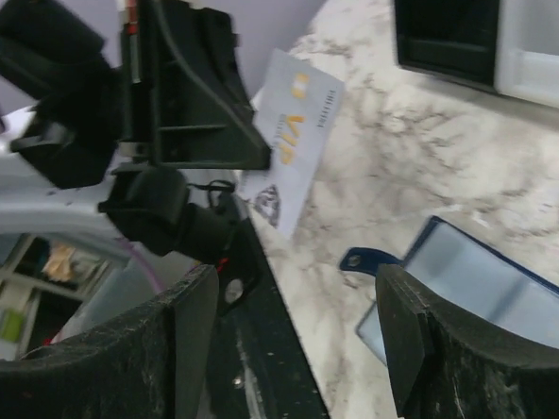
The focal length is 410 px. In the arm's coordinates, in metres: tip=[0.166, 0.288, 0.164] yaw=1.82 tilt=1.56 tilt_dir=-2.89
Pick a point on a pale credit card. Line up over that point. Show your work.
Pale credit card: pixel (300, 94)
Spot straight below the gripper: (485, 370)
Error right in the picture ≈ 0.010 m (as if seen from straight overhead; perspective puts the point's pixel left of the landing spot)
Error up in the picture ≈ 0.090 m
Picture right, in the arm's axes = (cos(yaw), sin(yaw)) = (cos(1.82), sin(1.82)) = (-0.247, 0.969)
Picture up, in the arm's axes = (-sin(yaw), cos(yaw)) = (-0.969, -0.247)
Move = error right × picture right + error up × picture up = 0.010 × (-0.247, 0.969) + 0.090 × (-0.969, -0.247) = (-0.090, -0.013) m
Goal = tip + move = (0.166, 0.288) + (-0.090, -0.013) = (0.076, 0.275) m
Length of the move = √((-0.090)² + (-0.013)²) = 0.091 m
Lined up before moving (within 0.02 m)? 0.091 ≥ 0.02, so no
